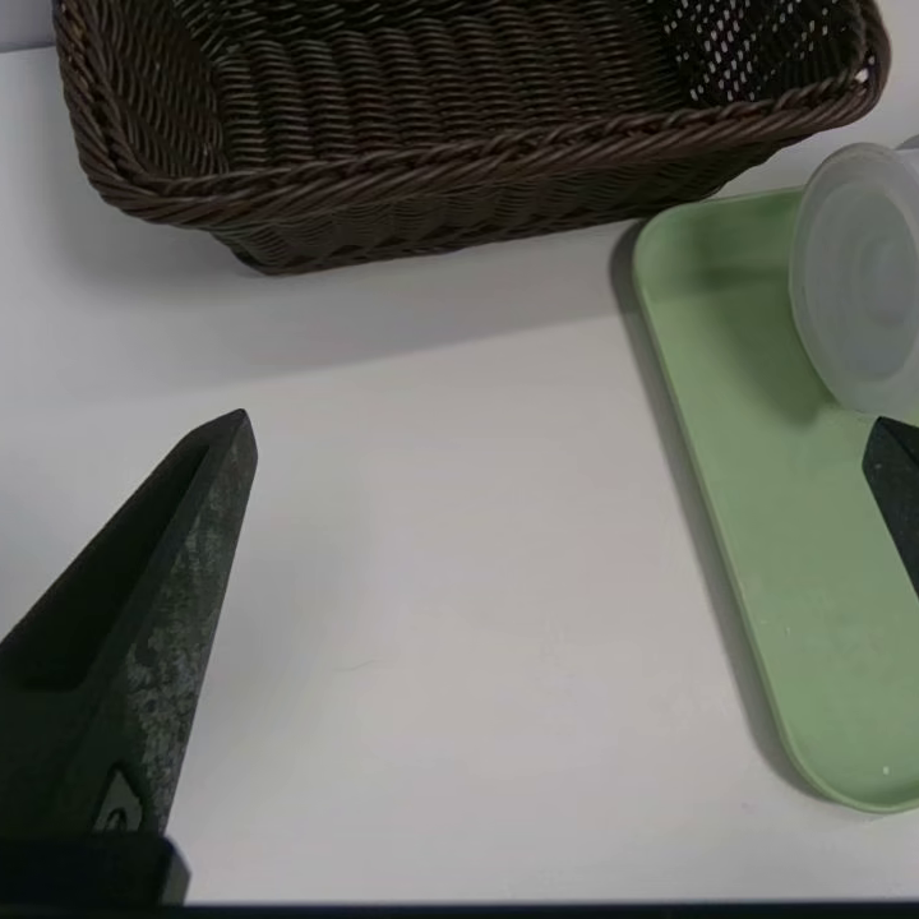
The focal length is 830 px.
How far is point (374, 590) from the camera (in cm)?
33.0
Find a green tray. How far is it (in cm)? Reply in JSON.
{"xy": [855, 674], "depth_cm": 32.1}
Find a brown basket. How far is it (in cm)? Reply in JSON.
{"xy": [345, 132], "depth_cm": 39.3}
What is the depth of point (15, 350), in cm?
36.3
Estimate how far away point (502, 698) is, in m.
0.32
